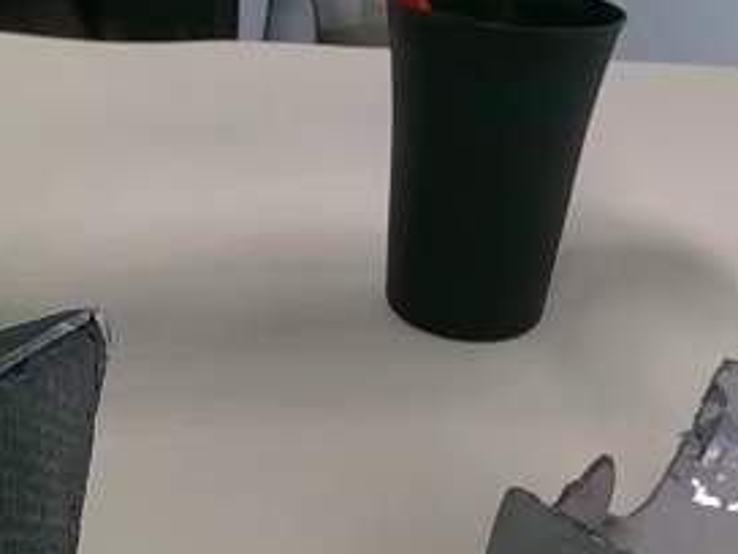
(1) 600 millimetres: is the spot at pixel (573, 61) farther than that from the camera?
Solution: no
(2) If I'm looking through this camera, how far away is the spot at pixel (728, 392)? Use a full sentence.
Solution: From the lens, the spot at pixel (728, 392) is about 305 millimetres away.
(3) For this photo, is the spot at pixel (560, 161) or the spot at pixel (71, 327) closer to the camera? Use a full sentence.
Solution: In this photo, of the spot at pixel (560, 161) and the spot at pixel (71, 327), the one closer to the camera is the spot at pixel (71, 327).
